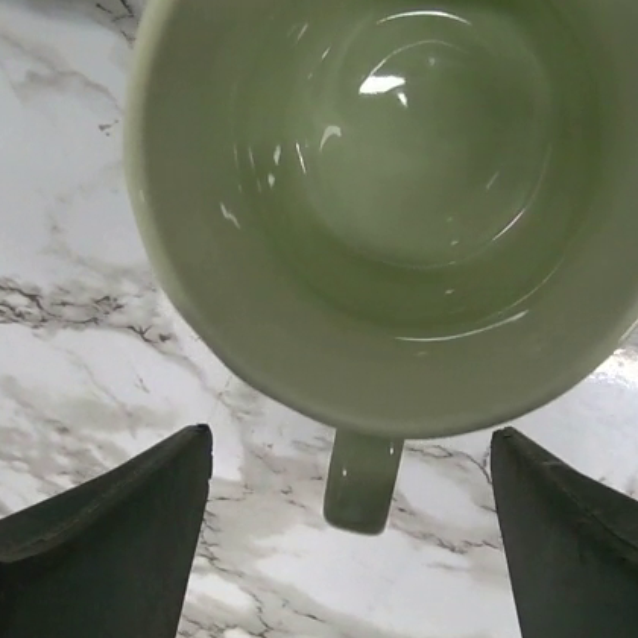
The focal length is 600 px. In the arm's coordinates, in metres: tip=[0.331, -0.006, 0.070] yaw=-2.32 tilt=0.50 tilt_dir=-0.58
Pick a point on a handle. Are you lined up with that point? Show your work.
Handle: pixel (365, 462)
Where the gripper would land: (349, 442)
Offset right in the picture: about 0.006 m
Offset up in the picture: about 0.008 m (as if seen from straight overhead; perspective puts the point's pixel below the landing spot)
Picture right, in the arm's axes = (cos(yaw), sin(yaw)) = (cos(-2.32), sin(-2.32)) = (-0.681, -0.732)
Picture up, in the arm's axes = (-sin(yaw), cos(yaw)) = (0.732, -0.681)
Move = offset right * picture right + offset up * picture up = 0.006 * (-0.681, -0.732) + 0.008 * (0.732, -0.681) = (0.002, -0.010) m
Goal = tip + move = (0.331, -0.006) + (0.002, -0.010) = (0.333, -0.016) m
Length of the move = sqrt(0.002^2 + (-0.010)^2) = 0.010 m
Lined up (within 0.02 m)? 0.010 < 0.02, so yes
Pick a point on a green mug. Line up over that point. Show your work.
Green mug: pixel (416, 204)
Where the gripper would land: (349, 442)
Offset right in the picture: about 0.015 m
Offset up in the picture: about 0.052 m
Picture right, in the arm's axes = (cos(yaw), sin(yaw)) = (cos(-2.32), sin(-2.32)) = (-0.681, -0.732)
Picture up, in the arm's axes = (-sin(yaw), cos(yaw)) = (0.732, -0.681)
Move = offset right * picture right + offset up * picture up = 0.015 * (-0.681, -0.732) + 0.052 * (0.732, -0.681) = (0.028, -0.046) m
Goal = tip + move = (0.331, -0.006) + (0.028, -0.046) = (0.359, -0.052) m
Length of the move = sqrt(0.028^2 + (-0.046)^2) = 0.054 m
Lined up before the move (within 0.02 m)? 0.054 >= 0.02, so no
